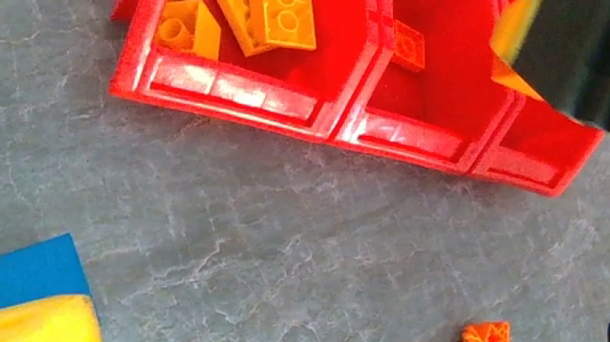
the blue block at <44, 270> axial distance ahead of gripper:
8.0 centimeters
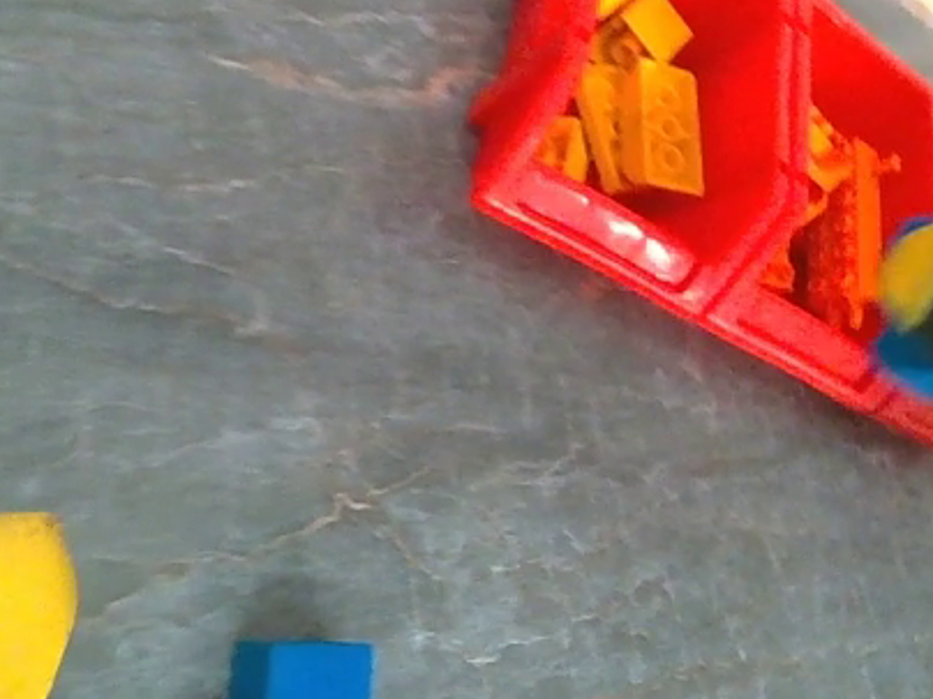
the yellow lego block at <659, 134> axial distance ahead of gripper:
32.1 centimeters
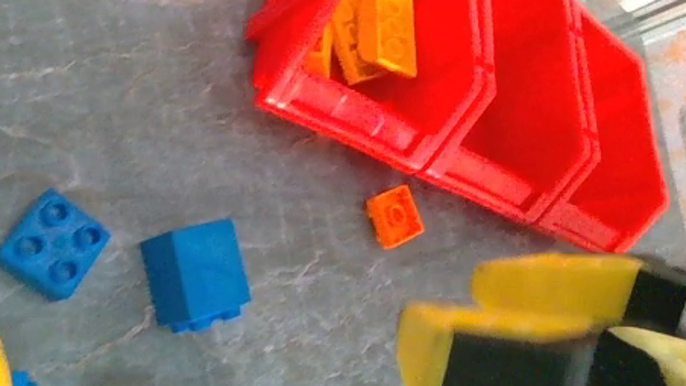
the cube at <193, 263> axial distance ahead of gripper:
13.4 centimeters
